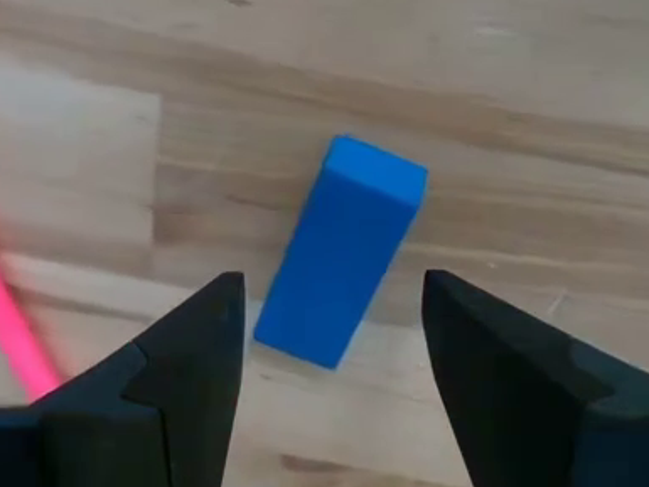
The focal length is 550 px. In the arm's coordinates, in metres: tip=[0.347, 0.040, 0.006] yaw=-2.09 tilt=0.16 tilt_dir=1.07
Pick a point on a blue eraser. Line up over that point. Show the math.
Blue eraser: at (366, 198)
Going straight down, the gripper lands at: (344, 276)
Offset right in the image: about 0.003 m
Offset up in the image: about 0.018 m
Image right, in the arm's axes = (cos(yaw), sin(yaw)) = (cos(-2.09), sin(-2.09)) = (-0.496, -0.868)
Image up, in the arm's axes = (-sin(yaw), cos(yaw)) = (0.868, -0.496)
Move = offset right * image right + offset up * image up = 0.003 * (-0.496, -0.868) + 0.018 * (0.868, -0.496) = (0.014, -0.012) m
Target = tip + move = (0.347, 0.040) + (0.014, -0.012) = (0.361, 0.028) m
Length of the move = sqrt(0.014^2 + (-0.012)^2) = 0.018 m
Lined up before the move (within 0.02 m)? 0.018 < 0.02, so yes
